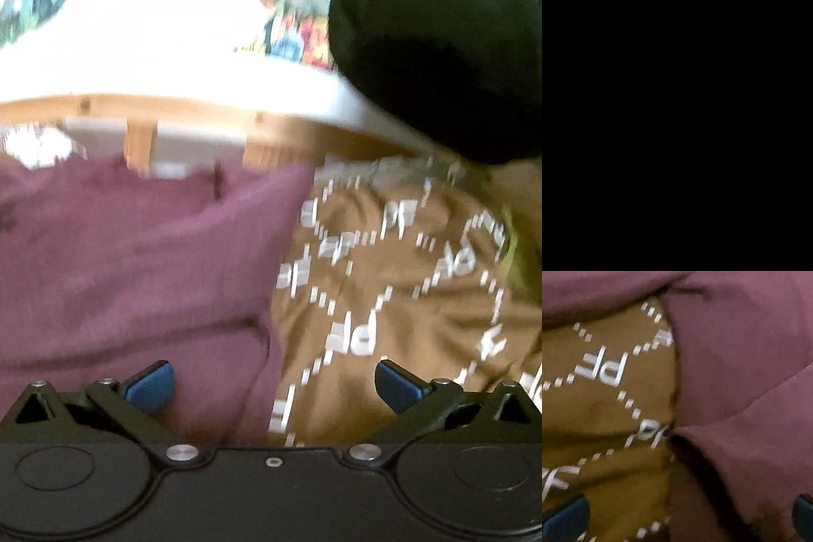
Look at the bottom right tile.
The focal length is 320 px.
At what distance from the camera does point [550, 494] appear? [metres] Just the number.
0.153
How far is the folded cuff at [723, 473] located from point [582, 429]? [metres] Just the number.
0.087
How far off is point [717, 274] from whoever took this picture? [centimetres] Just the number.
31.5
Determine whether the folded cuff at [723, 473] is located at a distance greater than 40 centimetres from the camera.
nope
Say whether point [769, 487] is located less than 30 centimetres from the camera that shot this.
yep
